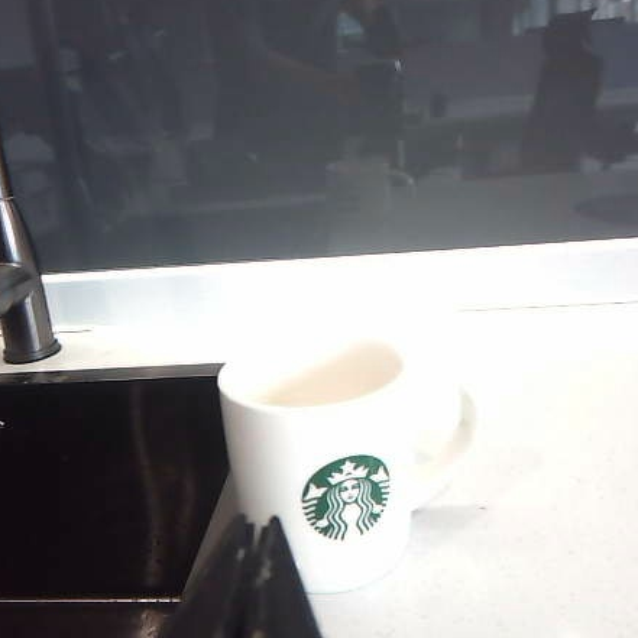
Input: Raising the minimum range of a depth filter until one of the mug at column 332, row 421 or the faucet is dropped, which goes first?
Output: the mug
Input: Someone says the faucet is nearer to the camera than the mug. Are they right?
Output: no
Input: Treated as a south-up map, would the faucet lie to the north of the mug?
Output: no
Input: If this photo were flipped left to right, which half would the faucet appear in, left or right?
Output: right
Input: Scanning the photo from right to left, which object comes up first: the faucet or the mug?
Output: the mug
